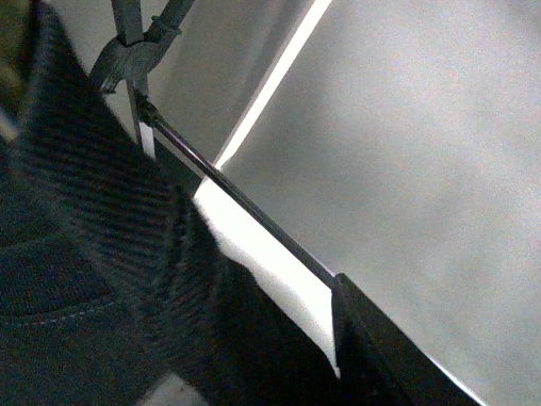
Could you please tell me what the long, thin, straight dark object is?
It appears to be a slender dark rod.
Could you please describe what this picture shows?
It is a tilted close-up of dark fabric in front of a plain grey surface, with a thin dark rod running diagonally and a bright white strip behind it.
Camera-to-clothes at (96, 200) range in millimetres? A rough figure will do.
64 mm
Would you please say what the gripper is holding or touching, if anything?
I can't tell; no gripper is clearly visible.
